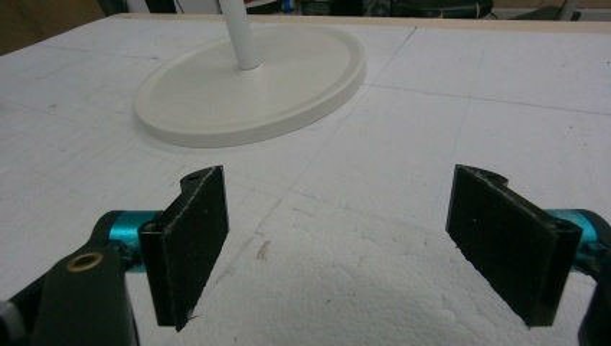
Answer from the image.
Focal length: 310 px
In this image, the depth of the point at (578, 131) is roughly 178 mm.
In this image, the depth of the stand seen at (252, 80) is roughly 261 mm.
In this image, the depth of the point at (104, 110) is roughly 289 mm.
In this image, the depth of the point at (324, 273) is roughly 136 mm.
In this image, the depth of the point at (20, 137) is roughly 273 mm.
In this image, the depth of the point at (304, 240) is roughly 151 mm.
